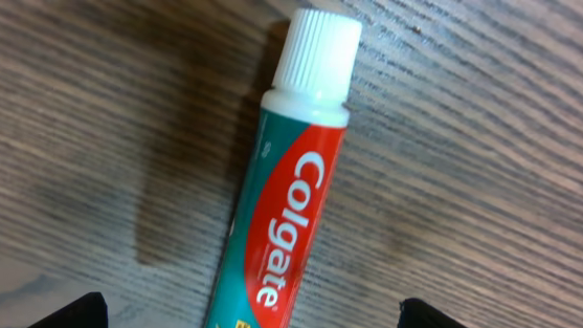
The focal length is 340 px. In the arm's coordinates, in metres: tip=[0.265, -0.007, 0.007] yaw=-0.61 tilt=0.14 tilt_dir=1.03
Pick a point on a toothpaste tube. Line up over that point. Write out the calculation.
Toothpaste tube: pixel (304, 118)
Where the gripper would land: (252, 308)
Gap right in the picture ≈ 0.012 m
Gap up in the picture ≈ 0.053 m
Picture right, in the arm's axes = (cos(yaw), sin(yaw)) = (cos(-0.61), sin(-0.61)) = (0.820, -0.573)
Picture up, in the arm's axes = (-sin(yaw), cos(yaw)) = (0.573, 0.820)
Move = gap right × picture right + gap up × picture up = 0.012 × (0.820, -0.573) + 0.053 × (0.573, 0.820) = (0.040, 0.037) m
Goal = tip + move = (0.265, -0.007) + (0.040, 0.037) = (0.305, 0.030) m
Length of the move = √(0.040² + 0.037²) = 0.054 m
Lined up already (within 0.02 m)? 0.054 ≥ 0.02, so no
